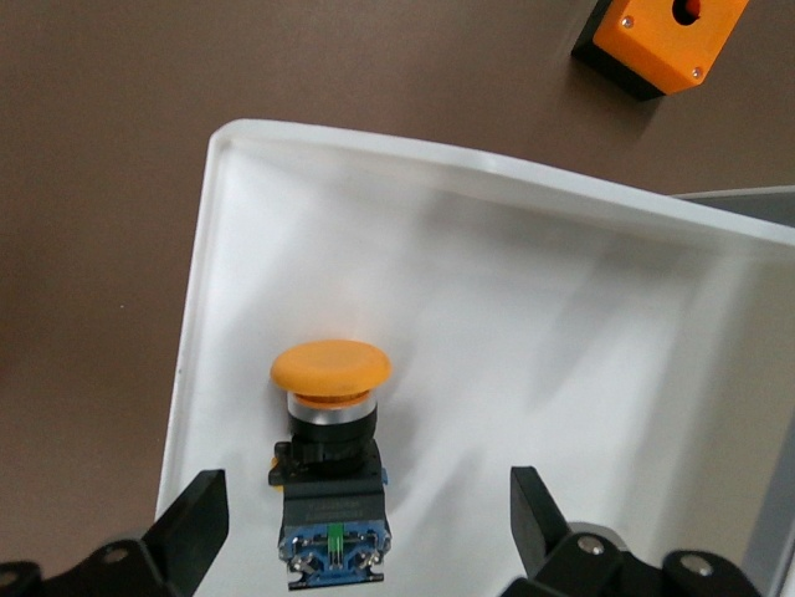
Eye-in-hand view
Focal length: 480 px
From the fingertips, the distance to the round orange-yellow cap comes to 2 inches.
